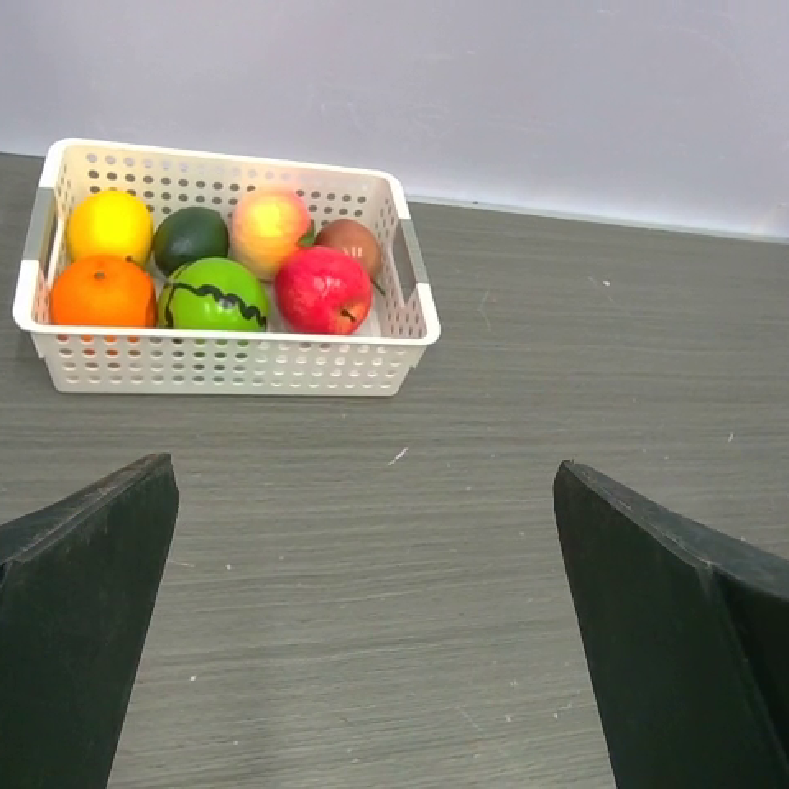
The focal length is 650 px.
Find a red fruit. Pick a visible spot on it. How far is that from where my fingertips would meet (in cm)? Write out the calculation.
Where the fingertips would meet: pixel (363, 471), depth ≈ 14.9 cm
Red fruit: pixel (324, 291), depth ≈ 50.8 cm
Forward = object depth - fingertip depth = 50.8 - 14.9 = 35.9 cm
Right of the fingertips ≈ -3.6 cm
Down from the fingertips ≈ -10.0 cm
Total distance = √(forward² + right² + down²) = √(35.9² + (-3.6)² + (-10.0)²) = 37.4 cm
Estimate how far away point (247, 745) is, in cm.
37.6
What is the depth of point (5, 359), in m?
0.49
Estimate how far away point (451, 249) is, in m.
0.69
